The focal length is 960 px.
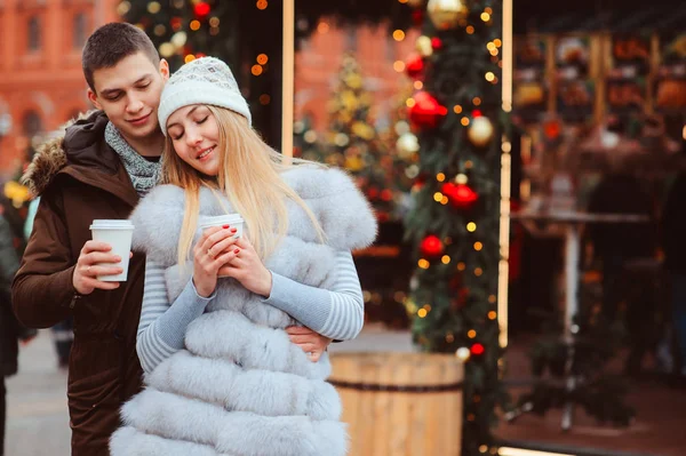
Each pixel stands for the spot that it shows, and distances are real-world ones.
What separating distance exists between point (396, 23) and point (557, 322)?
3.17m

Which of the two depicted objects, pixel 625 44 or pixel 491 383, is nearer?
pixel 491 383

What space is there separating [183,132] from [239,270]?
42 cm

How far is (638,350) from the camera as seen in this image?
341 inches

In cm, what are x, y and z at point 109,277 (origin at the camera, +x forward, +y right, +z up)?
(233, -56, -12)

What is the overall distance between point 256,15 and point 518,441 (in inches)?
143

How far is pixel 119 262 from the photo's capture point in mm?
2311

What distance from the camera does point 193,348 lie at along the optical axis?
238 centimetres

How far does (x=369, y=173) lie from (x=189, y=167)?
32.9ft

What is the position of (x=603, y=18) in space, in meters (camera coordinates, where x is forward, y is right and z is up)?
(9.79, 2.64, 2.12)

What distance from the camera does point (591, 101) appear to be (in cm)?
1165

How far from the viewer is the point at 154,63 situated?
8.80 ft

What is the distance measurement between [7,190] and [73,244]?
8572mm

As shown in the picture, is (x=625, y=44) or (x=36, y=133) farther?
(x=36, y=133)

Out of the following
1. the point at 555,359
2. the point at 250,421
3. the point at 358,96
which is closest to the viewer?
the point at 250,421

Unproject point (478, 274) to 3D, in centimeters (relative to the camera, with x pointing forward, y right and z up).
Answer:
(558, 78, -27)

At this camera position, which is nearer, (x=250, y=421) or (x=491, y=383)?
(x=250, y=421)

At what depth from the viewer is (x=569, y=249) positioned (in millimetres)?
7023

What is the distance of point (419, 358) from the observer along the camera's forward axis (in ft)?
17.3

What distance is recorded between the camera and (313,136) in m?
13.2

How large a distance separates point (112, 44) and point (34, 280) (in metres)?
0.66

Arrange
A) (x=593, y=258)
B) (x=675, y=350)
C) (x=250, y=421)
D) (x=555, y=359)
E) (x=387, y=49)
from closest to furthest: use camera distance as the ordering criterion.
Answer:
(x=250, y=421)
(x=555, y=359)
(x=675, y=350)
(x=593, y=258)
(x=387, y=49)

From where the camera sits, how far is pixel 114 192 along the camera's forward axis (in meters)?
2.62
